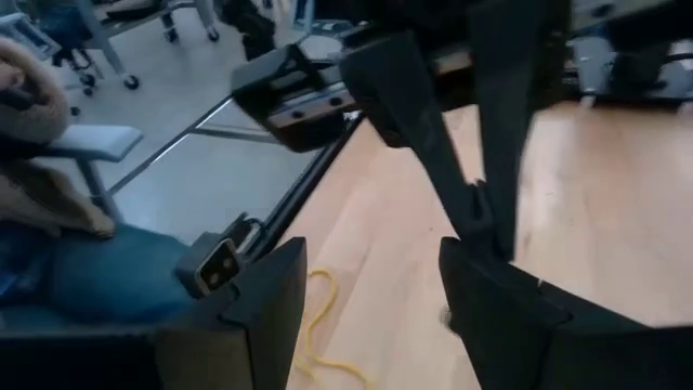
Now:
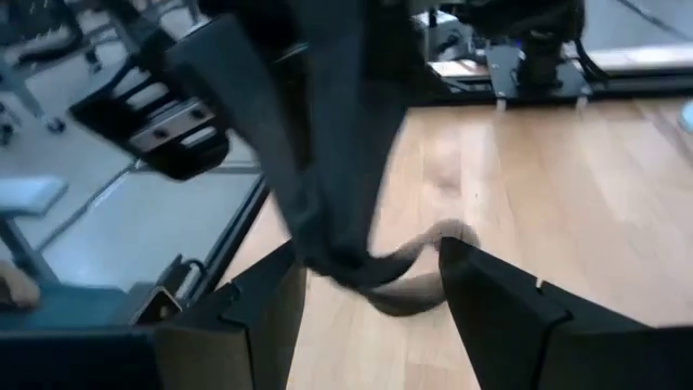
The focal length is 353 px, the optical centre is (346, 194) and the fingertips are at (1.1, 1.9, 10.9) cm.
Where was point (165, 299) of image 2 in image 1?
[227, 252]
